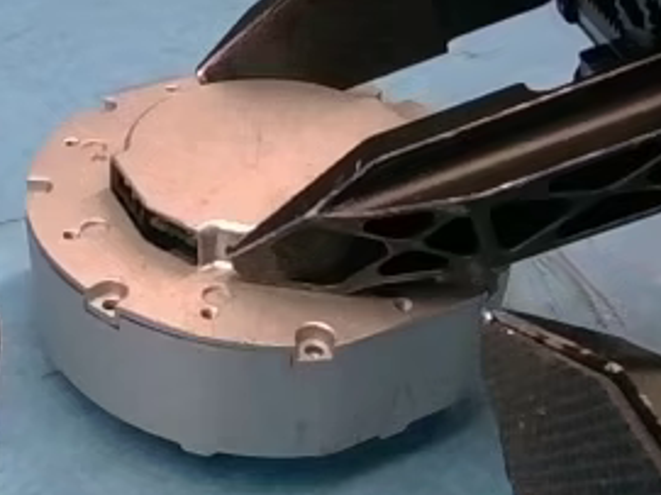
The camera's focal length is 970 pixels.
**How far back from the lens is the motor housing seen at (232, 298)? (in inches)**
Depth: 6.2 inches.

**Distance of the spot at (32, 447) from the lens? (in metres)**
Looks like 0.167 metres.

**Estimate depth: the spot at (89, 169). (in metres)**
I'd estimate 0.185 metres.

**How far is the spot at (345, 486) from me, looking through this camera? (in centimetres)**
Depth: 17.0 centimetres.

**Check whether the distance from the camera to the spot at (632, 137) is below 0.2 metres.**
Yes

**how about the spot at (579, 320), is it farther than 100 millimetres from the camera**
Yes

